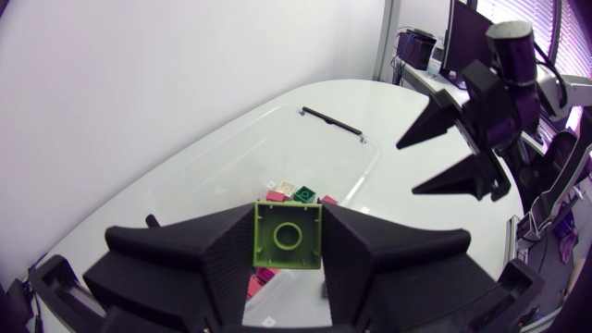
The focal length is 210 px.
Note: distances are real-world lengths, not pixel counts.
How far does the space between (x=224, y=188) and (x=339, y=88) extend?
660 mm

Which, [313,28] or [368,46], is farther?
[368,46]

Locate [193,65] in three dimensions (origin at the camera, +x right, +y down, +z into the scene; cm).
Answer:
(-23.4, -21.4, 45.7)

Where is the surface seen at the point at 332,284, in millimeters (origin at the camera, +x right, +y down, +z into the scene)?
(18, 54, 71)

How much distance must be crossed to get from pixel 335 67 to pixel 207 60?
27.02 inches

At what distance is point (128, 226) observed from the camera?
349 millimetres

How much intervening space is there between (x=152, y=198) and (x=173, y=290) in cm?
22.9

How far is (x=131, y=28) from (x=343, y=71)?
101.4cm

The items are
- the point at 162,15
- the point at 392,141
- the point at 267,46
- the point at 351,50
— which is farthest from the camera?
the point at 351,50

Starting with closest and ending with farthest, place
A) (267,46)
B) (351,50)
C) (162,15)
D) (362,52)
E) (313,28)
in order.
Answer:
1. (162,15)
2. (267,46)
3. (313,28)
4. (351,50)
5. (362,52)

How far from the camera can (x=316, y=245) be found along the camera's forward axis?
93mm

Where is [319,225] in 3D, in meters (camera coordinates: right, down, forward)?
(0.015, 0.035, 0.094)

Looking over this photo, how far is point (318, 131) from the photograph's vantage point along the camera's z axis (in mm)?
334

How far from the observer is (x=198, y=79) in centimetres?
48.8

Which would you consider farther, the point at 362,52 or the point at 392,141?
the point at 362,52

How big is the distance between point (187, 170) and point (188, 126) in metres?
0.332

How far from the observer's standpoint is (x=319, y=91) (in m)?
0.783

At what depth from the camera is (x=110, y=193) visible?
1.311 ft

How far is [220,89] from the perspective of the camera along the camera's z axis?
0.561 metres

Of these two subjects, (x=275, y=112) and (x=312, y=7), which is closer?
(x=275, y=112)

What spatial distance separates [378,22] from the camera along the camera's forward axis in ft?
3.695

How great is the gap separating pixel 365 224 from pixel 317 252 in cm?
3.9

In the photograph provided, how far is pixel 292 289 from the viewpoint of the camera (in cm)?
28.5
